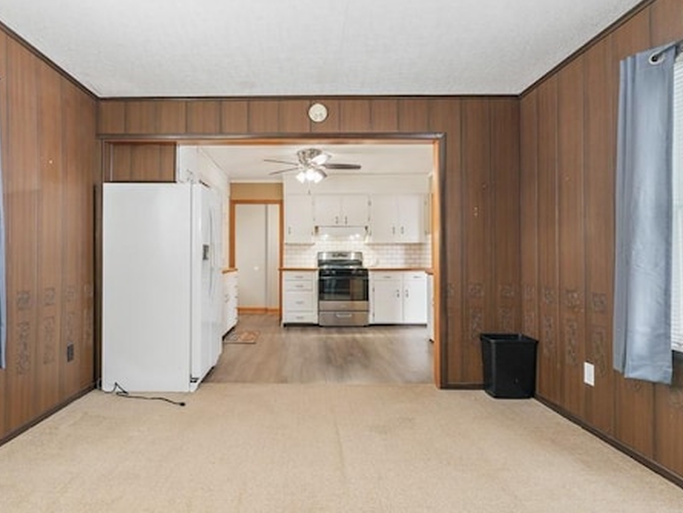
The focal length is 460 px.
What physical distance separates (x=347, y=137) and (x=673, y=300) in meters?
2.56

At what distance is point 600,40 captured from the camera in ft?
9.82

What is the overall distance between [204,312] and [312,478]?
210 centimetres

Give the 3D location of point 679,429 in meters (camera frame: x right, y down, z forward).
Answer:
(1.64, 0.85, 2.42)

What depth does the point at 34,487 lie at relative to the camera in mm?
2126

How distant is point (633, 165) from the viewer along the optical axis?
8.11 ft

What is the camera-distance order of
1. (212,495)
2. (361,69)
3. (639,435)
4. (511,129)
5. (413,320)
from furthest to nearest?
(413,320), (511,129), (361,69), (639,435), (212,495)

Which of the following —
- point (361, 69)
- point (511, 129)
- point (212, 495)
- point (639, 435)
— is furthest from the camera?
point (511, 129)

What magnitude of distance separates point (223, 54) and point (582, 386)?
3307 millimetres

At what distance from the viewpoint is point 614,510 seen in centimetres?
216

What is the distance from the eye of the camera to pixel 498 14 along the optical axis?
2.74 meters

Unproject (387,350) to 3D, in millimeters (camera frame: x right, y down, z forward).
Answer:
(540, 1154, 5688)

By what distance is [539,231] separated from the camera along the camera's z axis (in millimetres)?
3765

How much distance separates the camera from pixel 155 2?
2402 millimetres

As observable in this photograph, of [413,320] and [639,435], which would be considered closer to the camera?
[639,435]

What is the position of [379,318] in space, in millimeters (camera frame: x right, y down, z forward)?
(592, 1005, 7511)

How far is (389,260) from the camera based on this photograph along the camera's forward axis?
8.05 meters

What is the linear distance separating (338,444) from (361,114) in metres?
2.67

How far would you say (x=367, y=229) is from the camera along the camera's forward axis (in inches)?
308

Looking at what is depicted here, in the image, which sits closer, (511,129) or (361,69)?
(361,69)

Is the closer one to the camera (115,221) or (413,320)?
(115,221)

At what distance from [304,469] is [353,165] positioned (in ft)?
15.6

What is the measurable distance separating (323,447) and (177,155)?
2.81m
